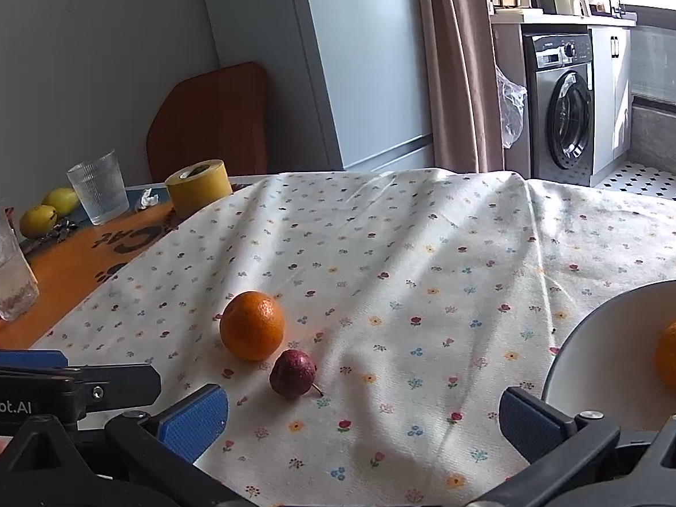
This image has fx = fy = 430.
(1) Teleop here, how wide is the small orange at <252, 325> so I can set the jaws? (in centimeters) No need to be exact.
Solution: Around 4 cm, I'd say.
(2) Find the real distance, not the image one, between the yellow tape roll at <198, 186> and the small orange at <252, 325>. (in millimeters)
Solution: Roughly 301 mm in a straight line.
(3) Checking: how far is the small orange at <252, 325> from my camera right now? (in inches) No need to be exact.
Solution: I'd estimate 10 in.
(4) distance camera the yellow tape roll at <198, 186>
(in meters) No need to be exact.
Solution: Looks like 0.47 m.
